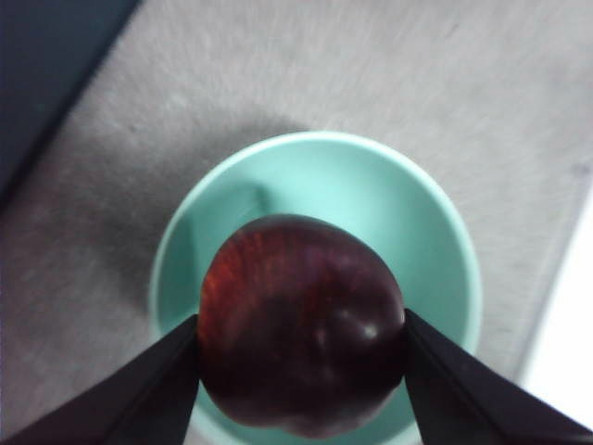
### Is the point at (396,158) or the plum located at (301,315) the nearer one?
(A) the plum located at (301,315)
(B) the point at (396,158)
(A)

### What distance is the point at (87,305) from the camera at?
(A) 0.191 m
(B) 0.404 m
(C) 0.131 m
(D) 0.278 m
(A)

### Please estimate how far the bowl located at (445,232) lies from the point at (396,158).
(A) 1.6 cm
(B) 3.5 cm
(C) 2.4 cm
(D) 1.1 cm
(B)

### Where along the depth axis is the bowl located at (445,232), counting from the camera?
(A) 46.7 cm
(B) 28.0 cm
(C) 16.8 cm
(C)

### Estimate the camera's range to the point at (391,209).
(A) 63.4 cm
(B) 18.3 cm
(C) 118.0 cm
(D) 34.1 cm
(B)

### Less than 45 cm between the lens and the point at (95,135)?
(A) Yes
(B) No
(A)

